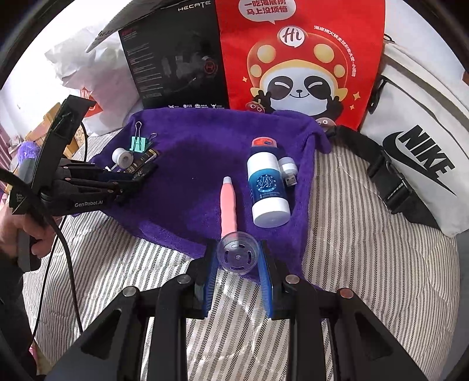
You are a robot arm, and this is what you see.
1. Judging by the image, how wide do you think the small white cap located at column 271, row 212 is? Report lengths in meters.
0.034 m or so.
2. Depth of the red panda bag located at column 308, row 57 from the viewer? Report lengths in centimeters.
The red panda bag located at column 308, row 57 sits about 17.3 cm away.
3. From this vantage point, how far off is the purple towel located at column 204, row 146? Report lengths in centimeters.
About 26.1 cm from the camera.
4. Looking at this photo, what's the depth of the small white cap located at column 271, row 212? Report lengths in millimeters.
154 mm.
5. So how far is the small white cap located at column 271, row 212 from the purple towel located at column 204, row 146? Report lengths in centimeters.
That's roughly 16.1 cm.
